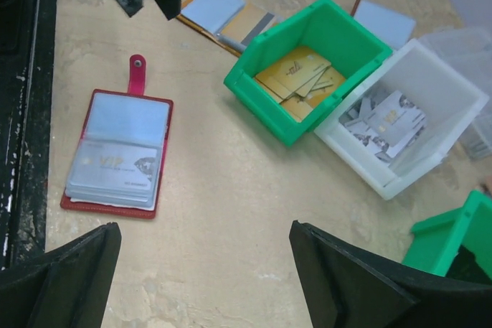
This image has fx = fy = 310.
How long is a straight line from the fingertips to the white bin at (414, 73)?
The distance separating the white bin at (414, 73) from the fingertips is 41.7 centimetres.

